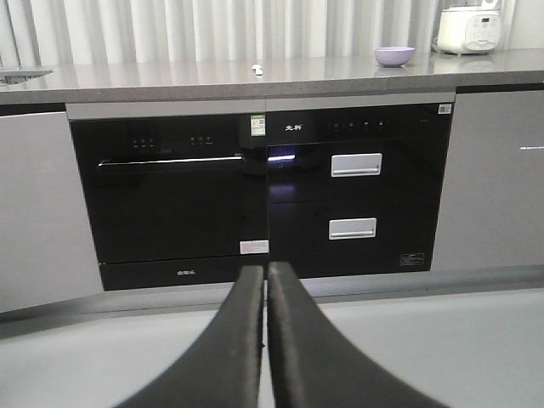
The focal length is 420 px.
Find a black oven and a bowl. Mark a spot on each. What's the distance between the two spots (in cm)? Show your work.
Black oven: at (174, 186), depth ≈ 135.0 cm
Bowl: at (392, 57), depth ≈ 138.5 cm
Gap across the image ≈ 82.2 cm
Depth gap = 138.5 - 135.0 = 3.5 cm
Straight-line distance = √(gap across the image² + depth gap²) = √(82.2² + 3.5²) = 82.3 cm
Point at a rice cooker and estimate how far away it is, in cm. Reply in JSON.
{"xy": [469, 30], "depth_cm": 161.7}
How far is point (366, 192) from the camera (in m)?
1.410
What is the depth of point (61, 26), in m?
1.760
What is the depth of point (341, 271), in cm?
153.1
